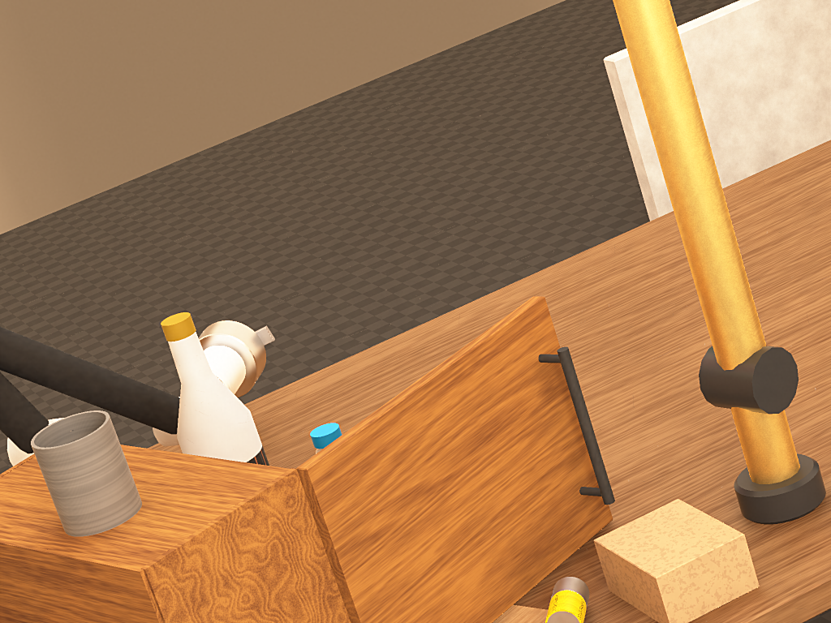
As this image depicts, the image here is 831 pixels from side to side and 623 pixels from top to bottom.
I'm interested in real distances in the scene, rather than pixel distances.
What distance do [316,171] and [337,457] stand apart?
4192 millimetres

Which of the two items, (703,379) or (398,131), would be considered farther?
(398,131)

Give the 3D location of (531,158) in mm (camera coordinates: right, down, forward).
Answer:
(272, -360, 5803)

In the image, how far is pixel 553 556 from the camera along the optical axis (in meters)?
2.32

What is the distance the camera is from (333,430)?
2.44 m

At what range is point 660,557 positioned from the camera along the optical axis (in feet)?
7.09

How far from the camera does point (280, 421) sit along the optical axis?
291.3 centimetres

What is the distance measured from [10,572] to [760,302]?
101.5 centimetres

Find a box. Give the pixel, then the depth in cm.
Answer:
[676,563], 214.1 cm

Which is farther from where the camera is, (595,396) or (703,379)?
(595,396)

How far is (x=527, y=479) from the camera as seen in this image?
2.29m

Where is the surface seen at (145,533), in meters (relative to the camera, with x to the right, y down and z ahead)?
(-0.225, 0.185, 2.060)

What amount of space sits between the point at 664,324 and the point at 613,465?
1.185ft

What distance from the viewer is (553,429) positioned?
7.593 ft

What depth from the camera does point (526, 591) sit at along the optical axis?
2289 mm

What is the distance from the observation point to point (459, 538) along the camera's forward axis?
7.292 ft

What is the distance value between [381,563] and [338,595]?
0.05 metres

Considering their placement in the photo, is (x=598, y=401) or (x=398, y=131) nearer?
(x=598, y=401)
